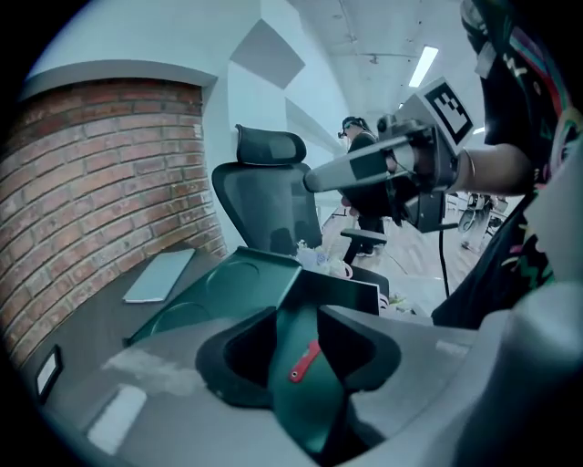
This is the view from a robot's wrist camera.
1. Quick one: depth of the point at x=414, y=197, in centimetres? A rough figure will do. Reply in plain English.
The depth is 12 cm.
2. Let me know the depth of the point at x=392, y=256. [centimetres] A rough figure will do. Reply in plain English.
Roughly 134 cm from the viewpoint.
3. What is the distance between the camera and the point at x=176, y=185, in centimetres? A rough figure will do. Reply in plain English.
Estimated at 42 cm.
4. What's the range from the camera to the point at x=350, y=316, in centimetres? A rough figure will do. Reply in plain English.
It's about 7 cm away.
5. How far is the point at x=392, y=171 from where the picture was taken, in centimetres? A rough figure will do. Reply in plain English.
I'd estimate 10 cm.
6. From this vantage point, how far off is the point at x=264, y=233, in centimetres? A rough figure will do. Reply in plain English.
I'd estimate 51 cm.
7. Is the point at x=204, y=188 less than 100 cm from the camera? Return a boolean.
True
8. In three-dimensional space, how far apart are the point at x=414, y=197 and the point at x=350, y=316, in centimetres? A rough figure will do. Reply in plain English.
Roughly 14 cm in a straight line.
